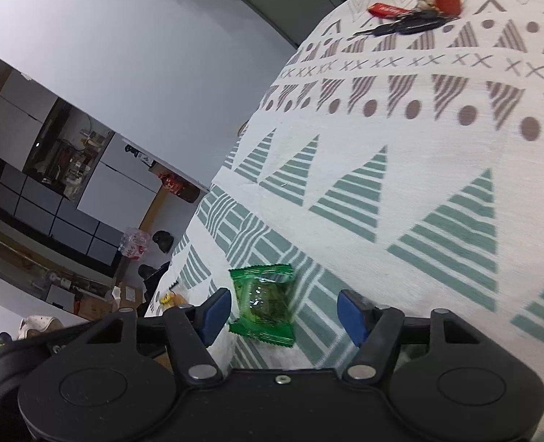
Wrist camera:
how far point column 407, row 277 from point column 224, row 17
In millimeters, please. 1454
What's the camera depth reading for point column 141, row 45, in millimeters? 949
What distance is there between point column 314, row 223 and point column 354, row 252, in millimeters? 49
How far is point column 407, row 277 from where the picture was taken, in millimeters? 130
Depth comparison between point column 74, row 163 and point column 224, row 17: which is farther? point column 74, row 163
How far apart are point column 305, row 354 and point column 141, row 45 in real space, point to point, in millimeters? 1347
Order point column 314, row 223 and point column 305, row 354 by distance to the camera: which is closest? point column 305, row 354
